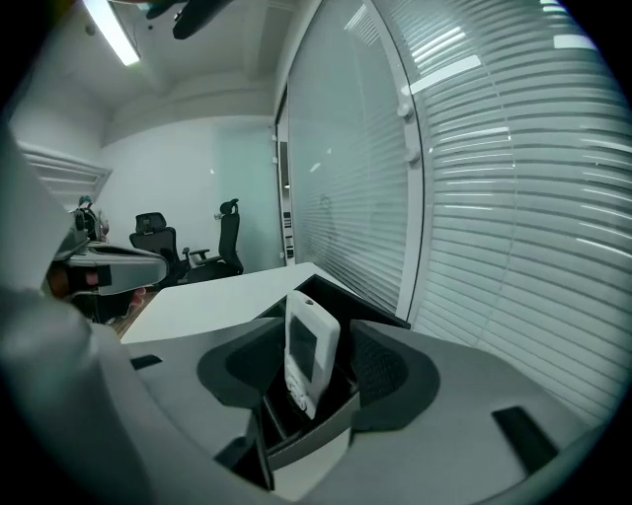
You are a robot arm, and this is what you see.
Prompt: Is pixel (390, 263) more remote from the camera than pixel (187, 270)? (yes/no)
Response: no

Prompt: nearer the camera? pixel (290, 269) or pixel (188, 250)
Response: pixel (290, 269)

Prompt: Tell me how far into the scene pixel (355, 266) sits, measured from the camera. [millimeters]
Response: 528 mm

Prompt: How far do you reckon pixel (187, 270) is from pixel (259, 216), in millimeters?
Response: 1226 mm

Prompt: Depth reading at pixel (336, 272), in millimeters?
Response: 673 mm

